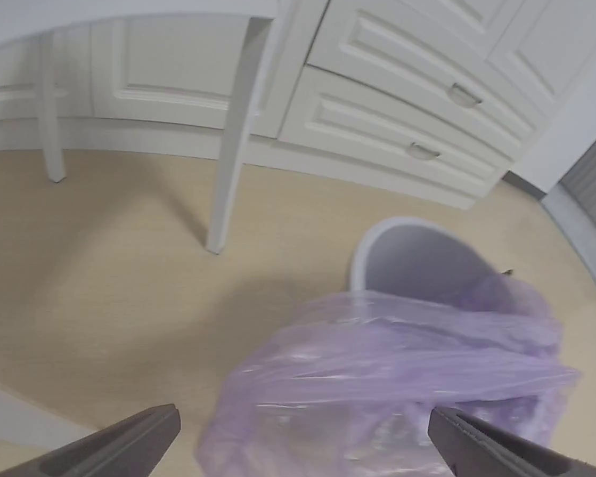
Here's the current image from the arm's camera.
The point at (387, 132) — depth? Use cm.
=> 66.3 cm.
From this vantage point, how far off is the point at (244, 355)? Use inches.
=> 14.0 in.
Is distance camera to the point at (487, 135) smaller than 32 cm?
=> No.
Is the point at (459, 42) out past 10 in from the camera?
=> Yes.
